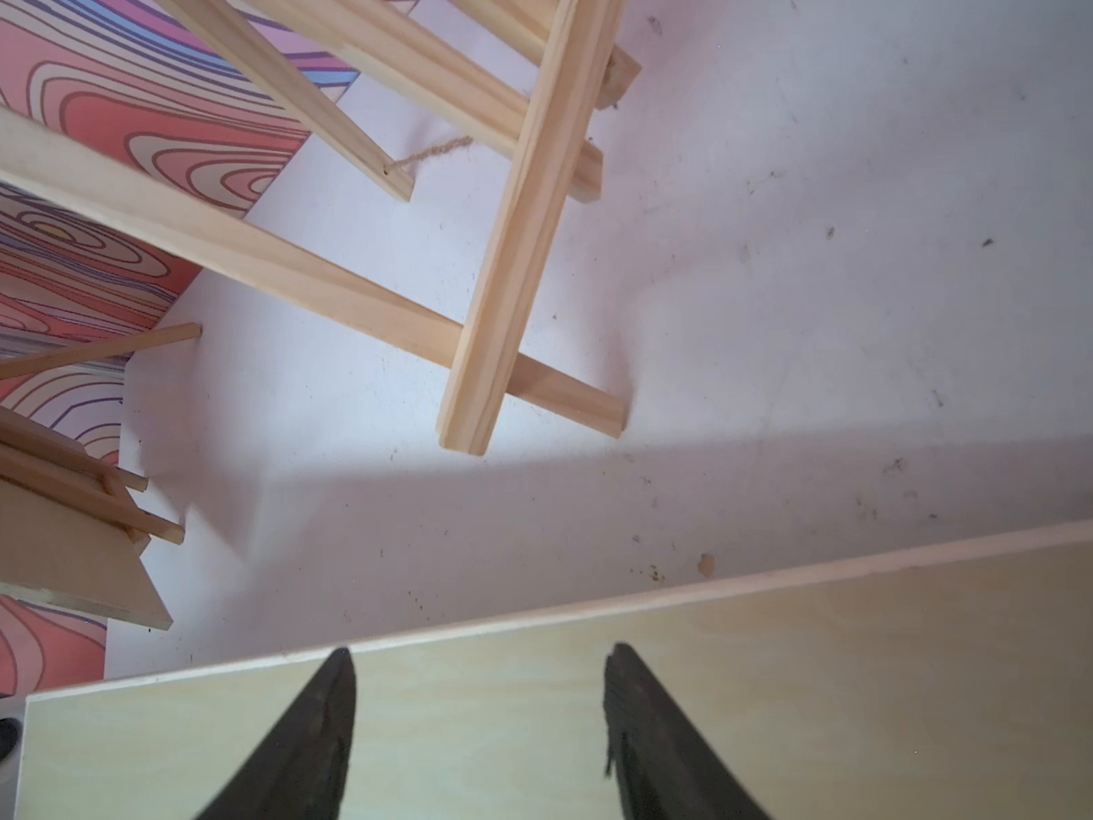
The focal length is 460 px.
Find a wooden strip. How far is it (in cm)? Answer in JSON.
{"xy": [458, 419], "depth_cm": 14.8}
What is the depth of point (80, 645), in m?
0.664
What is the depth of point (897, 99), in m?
0.153
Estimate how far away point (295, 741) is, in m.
0.069
